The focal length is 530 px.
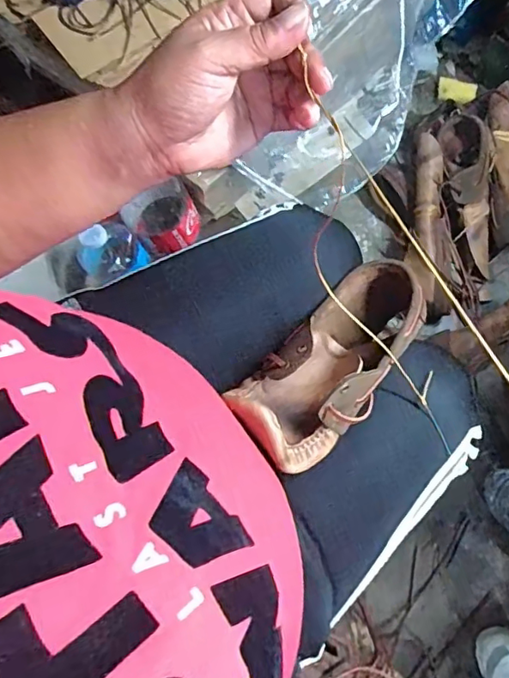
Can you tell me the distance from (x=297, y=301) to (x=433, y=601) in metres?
0.546

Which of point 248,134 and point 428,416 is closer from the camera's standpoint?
point 248,134

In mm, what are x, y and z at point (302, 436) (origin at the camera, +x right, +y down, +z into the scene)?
(42, 74, 431)

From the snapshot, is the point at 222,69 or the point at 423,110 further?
the point at 423,110

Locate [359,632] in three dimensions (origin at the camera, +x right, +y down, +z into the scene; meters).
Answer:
(0.160, 0.416, 0.801)

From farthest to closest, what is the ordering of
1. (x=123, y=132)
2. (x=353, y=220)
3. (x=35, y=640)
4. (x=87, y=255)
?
(x=353, y=220) → (x=87, y=255) → (x=123, y=132) → (x=35, y=640)

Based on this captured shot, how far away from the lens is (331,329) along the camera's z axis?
503 mm

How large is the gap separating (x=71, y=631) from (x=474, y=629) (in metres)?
0.740

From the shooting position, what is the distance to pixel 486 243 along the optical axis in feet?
2.653

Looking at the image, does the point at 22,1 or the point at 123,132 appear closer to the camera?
the point at 123,132

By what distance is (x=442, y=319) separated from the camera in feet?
2.696

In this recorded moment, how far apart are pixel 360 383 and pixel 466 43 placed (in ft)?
2.888

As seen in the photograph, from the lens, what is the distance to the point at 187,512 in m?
0.274

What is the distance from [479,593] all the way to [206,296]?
61.6 centimetres

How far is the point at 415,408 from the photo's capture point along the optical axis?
0.447 meters

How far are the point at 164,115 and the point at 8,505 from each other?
0.195 metres

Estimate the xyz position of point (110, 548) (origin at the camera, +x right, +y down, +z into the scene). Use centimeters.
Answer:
(-5.6, 8.5, 24.6)

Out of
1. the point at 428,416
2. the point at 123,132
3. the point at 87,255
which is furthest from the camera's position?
the point at 87,255

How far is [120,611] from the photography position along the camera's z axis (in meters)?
0.233

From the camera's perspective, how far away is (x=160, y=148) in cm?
30.3

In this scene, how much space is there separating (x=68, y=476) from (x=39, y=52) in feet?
1.480

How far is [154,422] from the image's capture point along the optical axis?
1.007 feet

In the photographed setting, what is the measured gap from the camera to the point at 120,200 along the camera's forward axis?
0.339 m
